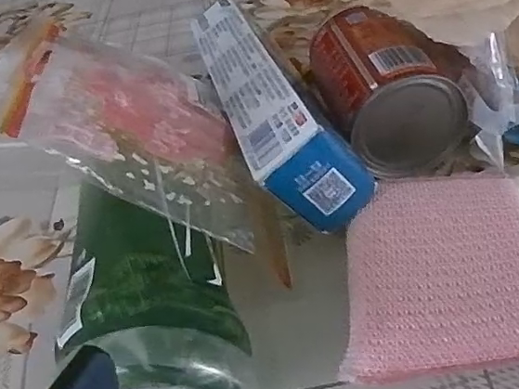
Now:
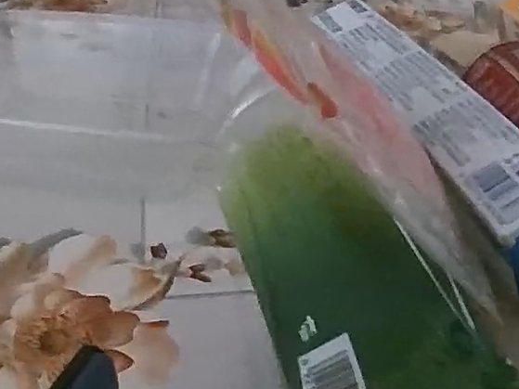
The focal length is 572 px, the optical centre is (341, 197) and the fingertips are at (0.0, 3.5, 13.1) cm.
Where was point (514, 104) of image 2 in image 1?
[334, 63]
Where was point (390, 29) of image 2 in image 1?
[239, 18]
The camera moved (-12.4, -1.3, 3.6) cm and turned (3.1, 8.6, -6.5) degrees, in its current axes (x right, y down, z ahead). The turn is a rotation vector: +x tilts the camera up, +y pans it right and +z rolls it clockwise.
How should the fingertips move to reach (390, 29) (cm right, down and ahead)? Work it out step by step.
Same point in image 1: (239, 18)
Lens distortion: small
With the camera's turn undone = (239, 18) rotated by (-3.1, -8.6, 6.5) degrees = (170, 30)
Disparity in x = 170 - 390 = -220 px
Pixels from centre = 170 - 341 = -171 px
Depth = (focal length × move right - pixels from centre × move ahead) / disparity = (572 × (-12.4) - (-171) × 3.6) / (-220) = (-7092.8 - (-615.6)) / (-220) = -6477.2 / (-220) = 29.4 cm
Right of the camera ≈ 2.6 cm
Down from the camera ≈ -9.0 cm
From the fingertips = (right, down, depth) - fingertips = (2.6, -9.0, 29.4) - (0.0, 3.5, 13.1) = (2.6, -12.5, 16.3) cm
If I closed now, would that point be between the fingertips? no
